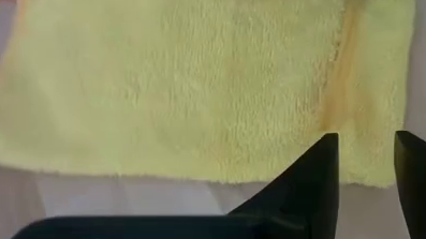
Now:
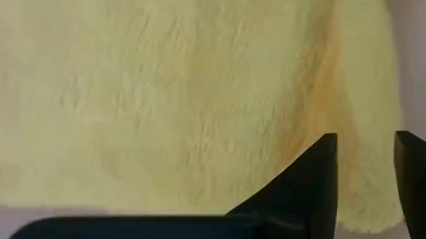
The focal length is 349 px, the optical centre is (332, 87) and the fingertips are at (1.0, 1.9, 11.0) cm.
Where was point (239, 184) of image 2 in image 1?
[269, 157]
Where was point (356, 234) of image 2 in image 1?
[363, 187]
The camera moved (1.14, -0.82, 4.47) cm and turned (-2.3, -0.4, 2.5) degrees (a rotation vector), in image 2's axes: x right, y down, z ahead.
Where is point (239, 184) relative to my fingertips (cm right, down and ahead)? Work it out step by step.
Match in image 1: (269, 157)
Lens distortion: small
With the camera's turn undone = (269, 157) rotated by (2.3, 0.4, -2.5) degrees = (275, 145)
Disparity in y = 145 − 184 = -39 px
Pixels from centre = 145 − 87 = 58 px
Depth = (focal length × move down − pixels from centre × move ahead) ÷ disparity = (349 × (-0.82) − 58 × 4.47) ÷ (-39) = (-286.18 − 259.26) ÷ (-39) = -545.44 ÷ (-39) = 14.0 cm
Right of the camera = (x − centre x) × depth ÷ focal length = (239 − 332) × 14.0 ÷ 349 = -3.7 cm
Down from the camera = (y − centre y) × depth ÷ focal length = (184 − 87) × 14.0 ÷ 349 = 3.9 cm
From the fingertips = (right, down, depth) − fingertips = (-3.7, 3.9, 14.0) − (1.0, 1.9, 11.0) = (-4.7, 2.0, 3.0) cm
Between the fingers? no
